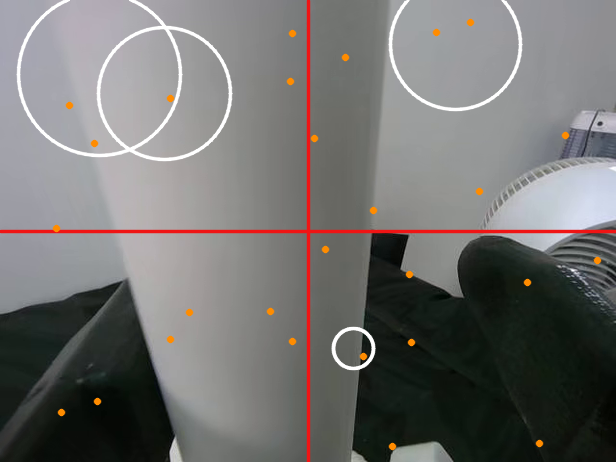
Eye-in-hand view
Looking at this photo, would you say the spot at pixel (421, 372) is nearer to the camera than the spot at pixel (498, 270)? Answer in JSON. {"value": false}
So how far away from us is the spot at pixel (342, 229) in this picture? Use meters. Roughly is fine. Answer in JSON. {"value_m": 0.06}
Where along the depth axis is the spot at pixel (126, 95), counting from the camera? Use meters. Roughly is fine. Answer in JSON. {"value_m": 0.05}
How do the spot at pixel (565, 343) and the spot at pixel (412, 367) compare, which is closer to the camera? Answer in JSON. {"value": "spot at pixel (565, 343)"}
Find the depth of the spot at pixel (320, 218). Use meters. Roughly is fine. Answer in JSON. {"value_m": 0.05}
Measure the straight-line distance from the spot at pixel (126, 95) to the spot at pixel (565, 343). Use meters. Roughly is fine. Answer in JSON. {"value_m": 0.07}
